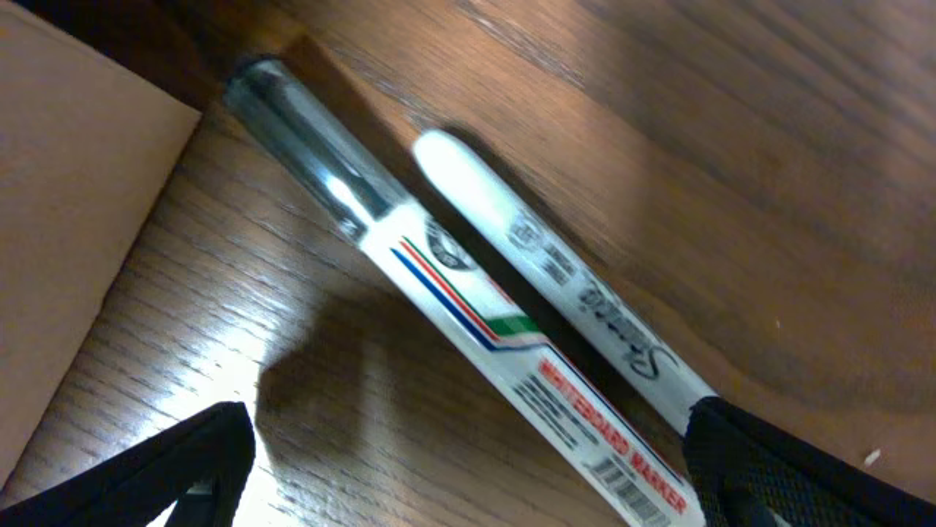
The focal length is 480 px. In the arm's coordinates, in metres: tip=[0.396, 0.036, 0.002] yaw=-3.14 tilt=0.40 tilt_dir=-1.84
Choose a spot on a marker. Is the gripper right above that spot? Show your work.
Marker: pixel (388, 226)
Going straight down, the gripper lands at: (456, 411)
Gap right in the image ≈ -0.014 m
Gap up in the image ≈ 0.042 m
Image right, in the arm's axes = (cos(yaw), sin(yaw)) = (cos(-3.14), sin(-3.14)) = (-1.000, -0.002)
Image up, in the arm's axes = (-sin(yaw), cos(yaw)) = (0.002, -1.000)
Move = gap right × image right + gap up × image up = -0.014 × (-1.000, -0.002) + 0.042 × (0.002, -1.000) = (0.014, -0.042) m
Target = tip + move = (0.396, 0.036) + (0.014, -0.042) = (0.410, -0.006) m
Distance to move = √(0.014² + (-0.042)²) = 0.044 m
Lined up (within 0.02 m)? 0.044 ≥ 0.02, so no
